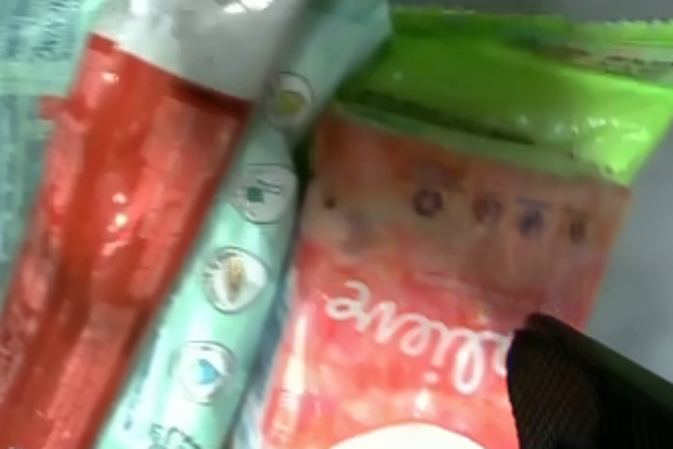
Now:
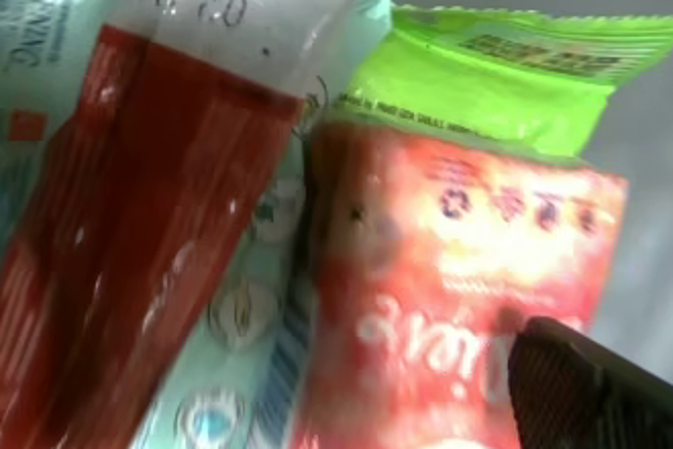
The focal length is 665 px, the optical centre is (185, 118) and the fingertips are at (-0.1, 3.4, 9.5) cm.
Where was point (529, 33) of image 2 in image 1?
[561, 36]
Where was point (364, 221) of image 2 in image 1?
[336, 211]
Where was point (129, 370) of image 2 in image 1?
[109, 314]
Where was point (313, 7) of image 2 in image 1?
[251, 21]
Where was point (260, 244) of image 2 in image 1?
[250, 221]
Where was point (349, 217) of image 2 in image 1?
[324, 206]
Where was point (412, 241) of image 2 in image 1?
[383, 234]
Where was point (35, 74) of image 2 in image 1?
[55, 67]
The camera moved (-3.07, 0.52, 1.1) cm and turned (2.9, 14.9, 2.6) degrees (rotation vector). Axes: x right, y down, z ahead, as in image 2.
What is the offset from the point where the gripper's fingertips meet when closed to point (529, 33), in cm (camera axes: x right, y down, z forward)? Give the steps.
Same point in image 1: (561, 36)
Lens distortion: small
With the camera's turn undone = (561, 36) rotated by (-2.9, -14.9, -2.6) degrees = (354, 65)
Disparity in x = 354 - 529 = -175 px
Pixels from centre = 354 - 185 = 169 px
Depth = (focal length · move right - pixels from centre · move ahead) / disparity = (665 · (-3.07) - 169 · 1.1) / (-175) = (-2041.55 - 185.9) / (-175) = -2227.45 / (-175) = 12.7 cm
Right of the camera = (x - centre x) · depth / focal length = (529 - 185) · 12.7 / 665 = 6.6 cm
Down from the camera = (y - centre y) · depth / focal length = (33 - 118) · 12.7 / 665 = -1.6 cm
From the fingertips = (right, down, depth) - fingertips = (6.6, -1.6, 12.7) - (-0.1, 3.4, 9.5) = (6.7, -5.0, 3.2) cm
Between the fingers? no
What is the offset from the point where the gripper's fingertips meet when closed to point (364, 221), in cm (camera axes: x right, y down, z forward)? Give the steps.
Same point in image 1: (336, 211)
Lens distortion: small
With the camera's turn undone = (336, 211) rotated by (-2.9, -14.9, -2.6) degrees = (166, 240)
Disparity in x = 166 - 364 = -198 px
Pixels from centre = 166 - 185 = -19 px
Depth = (focal length · move right - pixels from centre · move ahead) / disparity = (665 · (-3.07) - (-19) · 1.1) / (-198) = (-2041.55 - (-20.9)) / (-198) = -2020.65 / (-198) = 10.2 cm
Right of the camera = (x - centre x) · depth / focal length = (364 - 185) · 10.2 / 665 = 2.7 cm
Down from the camera = (y - centre y) · depth / focal length = (221 - 118) · 10.2 / 665 = 1.6 cm
From the fingertips = (right, down, depth) - fingertips = (2.7, 1.6, 10.2) - (-0.1, 3.4, 9.5) = (2.8, -1.8, 0.7) cm
Between the fingers? maybe
